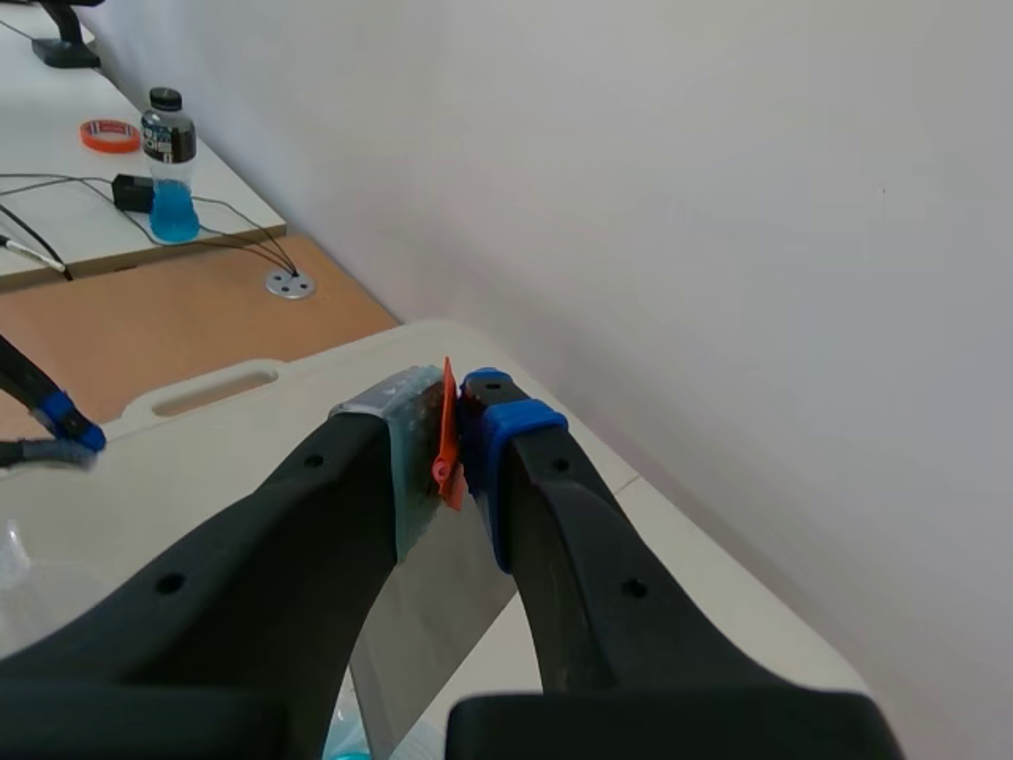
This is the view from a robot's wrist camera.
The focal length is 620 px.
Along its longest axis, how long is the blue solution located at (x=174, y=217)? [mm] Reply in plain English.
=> From one end to the other, the blue solution located at (x=174, y=217) is roughly 90mm.
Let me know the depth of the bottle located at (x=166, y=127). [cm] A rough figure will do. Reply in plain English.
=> The distance from the camera to the bottle located at (x=166, y=127) is 83cm.
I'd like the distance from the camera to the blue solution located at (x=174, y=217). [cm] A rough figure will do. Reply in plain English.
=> In camera coordinates, the blue solution located at (x=174, y=217) has a depth of 94cm.
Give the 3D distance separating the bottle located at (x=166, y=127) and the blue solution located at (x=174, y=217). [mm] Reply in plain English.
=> The segment joining the bottle located at (x=166, y=127) and the blue solution located at (x=174, y=217) has a length of 150mm.
